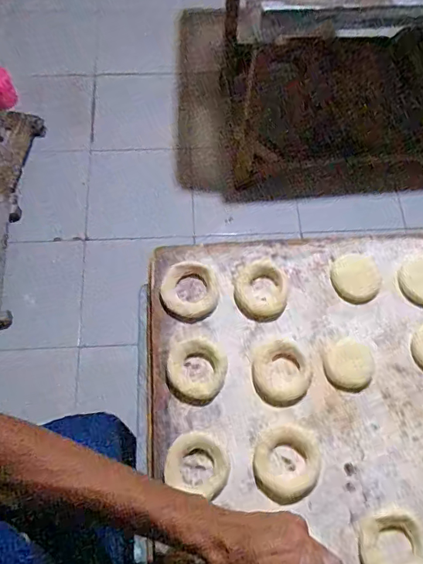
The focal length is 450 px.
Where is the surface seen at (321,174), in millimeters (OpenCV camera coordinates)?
(412, -404, 1684)

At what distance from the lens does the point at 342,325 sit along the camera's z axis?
0.571 meters

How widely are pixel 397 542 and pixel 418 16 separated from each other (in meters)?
1.353

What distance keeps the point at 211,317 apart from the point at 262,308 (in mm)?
67

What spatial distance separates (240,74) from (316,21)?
9.46 inches

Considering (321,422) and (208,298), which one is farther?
(208,298)

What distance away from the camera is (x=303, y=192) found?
1713mm

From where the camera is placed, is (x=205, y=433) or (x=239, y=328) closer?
(x=205, y=433)

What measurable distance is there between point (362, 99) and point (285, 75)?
0.336m

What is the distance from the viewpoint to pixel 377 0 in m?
1.180

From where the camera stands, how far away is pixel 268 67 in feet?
4.282

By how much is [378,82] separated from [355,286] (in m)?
1.151

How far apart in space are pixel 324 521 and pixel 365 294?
0.896 feet

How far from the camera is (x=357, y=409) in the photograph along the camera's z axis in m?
0.528

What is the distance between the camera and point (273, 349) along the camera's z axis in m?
0.553

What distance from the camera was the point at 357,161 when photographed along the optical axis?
5.570ft

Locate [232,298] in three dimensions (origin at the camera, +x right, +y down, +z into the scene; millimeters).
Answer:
(28, 22, 581)

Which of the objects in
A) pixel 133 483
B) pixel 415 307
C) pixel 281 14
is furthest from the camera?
pixel 281 14

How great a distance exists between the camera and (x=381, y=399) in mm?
534

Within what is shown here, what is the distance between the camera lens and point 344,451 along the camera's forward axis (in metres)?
0.512

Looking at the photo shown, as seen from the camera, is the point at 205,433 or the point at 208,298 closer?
the point at 205,433

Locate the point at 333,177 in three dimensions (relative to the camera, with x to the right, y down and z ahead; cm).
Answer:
(46.6, -39.8, 171.3)

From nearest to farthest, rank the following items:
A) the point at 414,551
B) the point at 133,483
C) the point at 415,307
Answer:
the point at 133,483 < the point at 414,551 < the point at 415,307
